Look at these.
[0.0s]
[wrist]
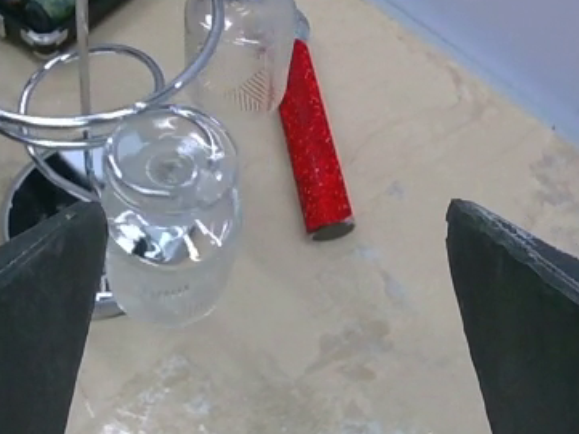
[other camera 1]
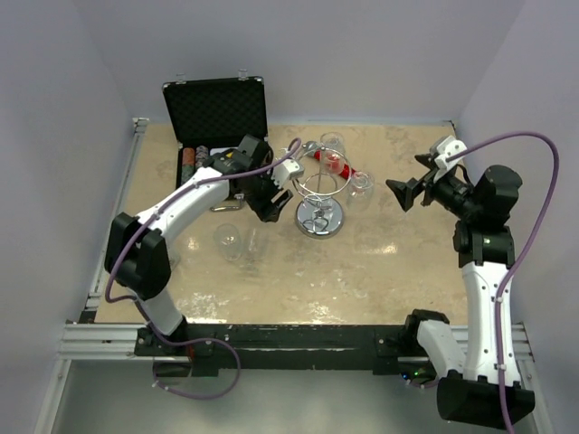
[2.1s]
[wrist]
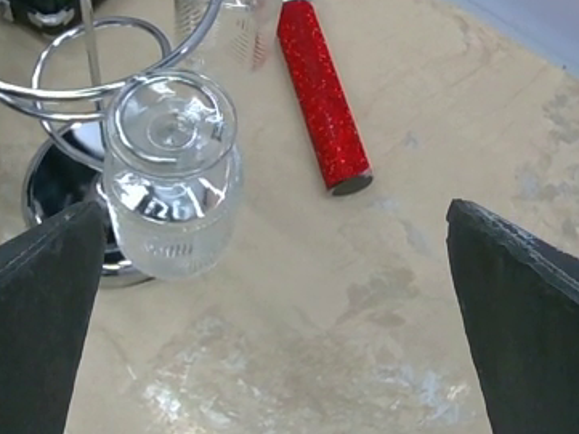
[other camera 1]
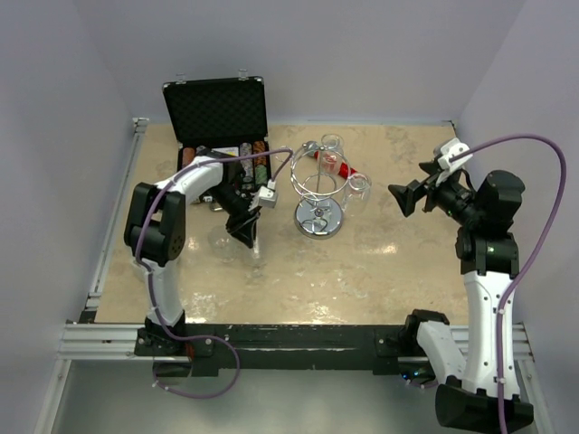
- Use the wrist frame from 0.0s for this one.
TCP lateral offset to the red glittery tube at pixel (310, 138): 26 mm right
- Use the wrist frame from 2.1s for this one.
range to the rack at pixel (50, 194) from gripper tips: 368 mm
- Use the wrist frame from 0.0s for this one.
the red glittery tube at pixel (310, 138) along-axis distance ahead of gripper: 259 mm
